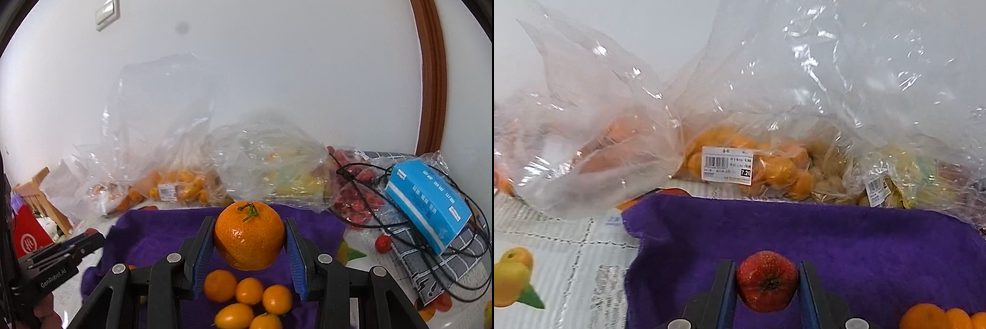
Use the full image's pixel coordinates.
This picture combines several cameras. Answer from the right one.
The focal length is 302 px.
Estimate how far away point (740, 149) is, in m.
0.31
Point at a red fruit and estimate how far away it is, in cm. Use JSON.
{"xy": [767, 282], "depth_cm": 10.7}
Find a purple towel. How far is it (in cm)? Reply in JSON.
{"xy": [869, 244], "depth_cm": 28.8}
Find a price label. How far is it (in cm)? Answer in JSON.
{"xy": [727, 166], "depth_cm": 31.3}
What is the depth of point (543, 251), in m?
0.21
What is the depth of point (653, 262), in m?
0.19
